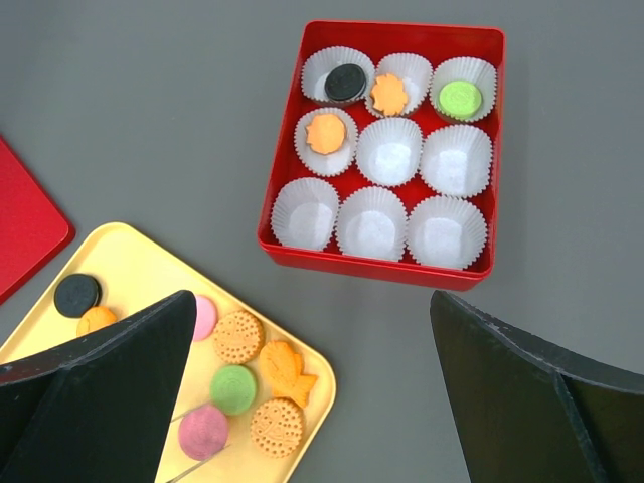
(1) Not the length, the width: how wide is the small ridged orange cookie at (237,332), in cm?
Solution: approx. 4.8 cm
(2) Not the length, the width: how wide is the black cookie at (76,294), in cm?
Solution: approx. 4.8 cm
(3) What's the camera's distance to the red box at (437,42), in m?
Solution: approx. 0.409 m
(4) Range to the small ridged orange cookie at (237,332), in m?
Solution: approx. 0.367 m
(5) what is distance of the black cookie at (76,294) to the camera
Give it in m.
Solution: approx. 0.398 m
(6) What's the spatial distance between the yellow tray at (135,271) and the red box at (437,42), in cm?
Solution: approx. 39.6 cm
